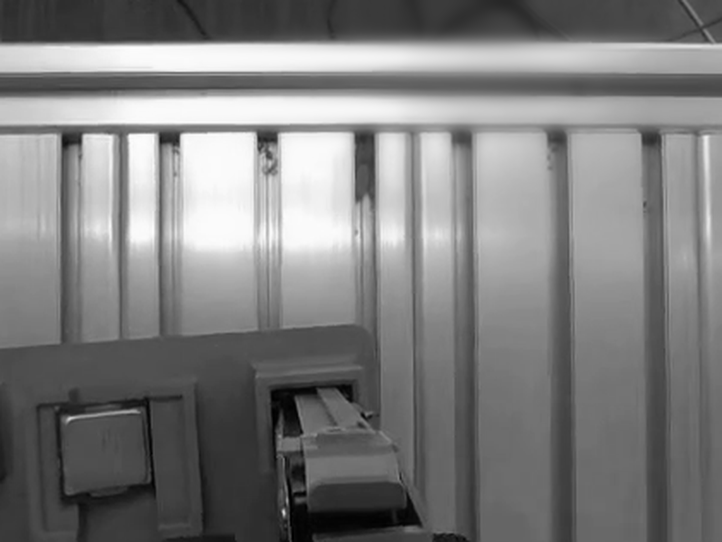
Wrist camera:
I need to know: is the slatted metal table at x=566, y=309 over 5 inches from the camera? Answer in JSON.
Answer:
{"estimate": true}
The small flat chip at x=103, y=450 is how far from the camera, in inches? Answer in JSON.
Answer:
{"estimate_in": 9.6}
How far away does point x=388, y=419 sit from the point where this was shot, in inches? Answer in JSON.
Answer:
{"estimate_in": 10.9}
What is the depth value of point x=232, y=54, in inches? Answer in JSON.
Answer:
{"estimate_in": 10.9}
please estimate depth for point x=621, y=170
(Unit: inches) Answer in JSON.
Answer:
{"estimate_in": 11.7}
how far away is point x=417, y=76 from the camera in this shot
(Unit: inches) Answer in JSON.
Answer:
{"estimate_in": 11.4}
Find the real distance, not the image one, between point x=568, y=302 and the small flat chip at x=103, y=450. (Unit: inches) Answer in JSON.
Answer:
{"estimate_in": 7.7}
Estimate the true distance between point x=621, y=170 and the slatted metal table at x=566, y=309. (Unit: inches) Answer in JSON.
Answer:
{"estimate_in": 2.5}
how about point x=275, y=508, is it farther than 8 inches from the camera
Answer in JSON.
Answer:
{"estimate": true}
